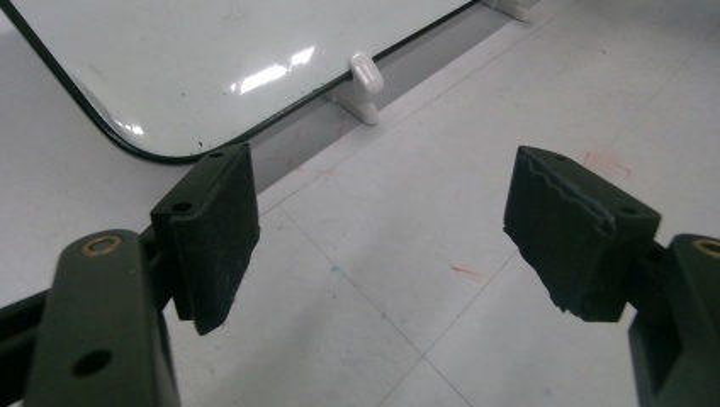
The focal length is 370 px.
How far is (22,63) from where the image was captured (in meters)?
0.221

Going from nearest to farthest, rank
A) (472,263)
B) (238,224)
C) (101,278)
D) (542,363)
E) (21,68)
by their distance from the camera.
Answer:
(101,278), (238,224), (542,363), (472,263), (21,68)

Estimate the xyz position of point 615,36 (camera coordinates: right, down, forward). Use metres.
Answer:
(0.197, -0.128, 0.279)

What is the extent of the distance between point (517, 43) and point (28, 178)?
307 millimetres

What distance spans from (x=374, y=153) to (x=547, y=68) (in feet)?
0.486

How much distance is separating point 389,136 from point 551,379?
0.445ft

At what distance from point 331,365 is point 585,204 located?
0.102m

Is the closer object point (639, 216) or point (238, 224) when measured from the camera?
point (639, 216)

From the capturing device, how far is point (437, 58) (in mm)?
248

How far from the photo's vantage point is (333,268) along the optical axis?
0.521ft

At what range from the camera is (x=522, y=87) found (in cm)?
23.7

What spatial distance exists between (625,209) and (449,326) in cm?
9.0

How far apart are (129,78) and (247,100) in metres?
0.043

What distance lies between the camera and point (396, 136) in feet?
0.674

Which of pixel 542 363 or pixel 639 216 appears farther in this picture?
pixel 542 363

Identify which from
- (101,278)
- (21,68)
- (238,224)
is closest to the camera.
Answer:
(101,278)

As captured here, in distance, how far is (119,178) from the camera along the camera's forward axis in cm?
17.9

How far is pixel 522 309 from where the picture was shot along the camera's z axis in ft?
0.507

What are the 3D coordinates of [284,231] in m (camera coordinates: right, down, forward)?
(-0.033, 0.013, 0.167)

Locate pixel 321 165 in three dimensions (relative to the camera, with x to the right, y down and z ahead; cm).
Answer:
(-1.9, -1.9, 19.0)

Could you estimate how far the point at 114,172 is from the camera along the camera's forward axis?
0.181 m

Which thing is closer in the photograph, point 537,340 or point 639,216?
point 639,216

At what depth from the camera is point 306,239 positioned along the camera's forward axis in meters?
0.166
